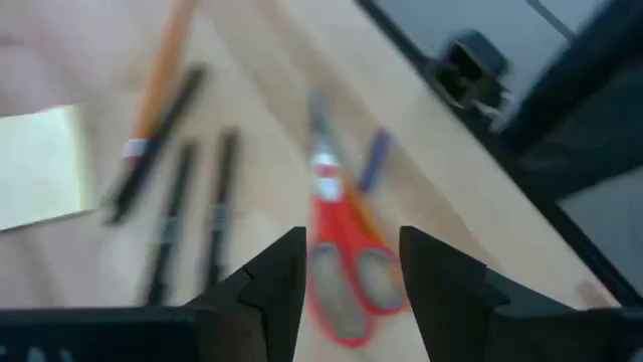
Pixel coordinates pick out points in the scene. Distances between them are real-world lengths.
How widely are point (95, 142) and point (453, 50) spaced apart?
0.281 meters

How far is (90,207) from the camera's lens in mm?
216

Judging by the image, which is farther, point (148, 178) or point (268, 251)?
point (148, 178)

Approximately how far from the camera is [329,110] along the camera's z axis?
0.898 feet

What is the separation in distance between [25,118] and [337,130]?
0.728ft

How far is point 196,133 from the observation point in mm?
249

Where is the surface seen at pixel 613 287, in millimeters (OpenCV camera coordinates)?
(223, 79, 249)

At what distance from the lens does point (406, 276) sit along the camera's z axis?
98 millimetres

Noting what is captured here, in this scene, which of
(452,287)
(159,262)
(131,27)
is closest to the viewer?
(452,287)

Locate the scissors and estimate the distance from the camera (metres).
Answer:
(342, 287), 0.220 metres

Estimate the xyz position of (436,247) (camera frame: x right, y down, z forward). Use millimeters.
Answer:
(30, 17, 87)

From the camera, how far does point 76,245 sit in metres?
0.207

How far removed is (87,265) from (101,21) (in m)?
0.208

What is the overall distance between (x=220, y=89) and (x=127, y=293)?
0.164m

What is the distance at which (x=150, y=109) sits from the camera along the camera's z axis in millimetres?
250

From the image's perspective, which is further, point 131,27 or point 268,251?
point 131,27

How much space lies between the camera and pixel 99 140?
0.774ft

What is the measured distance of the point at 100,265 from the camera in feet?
0.673
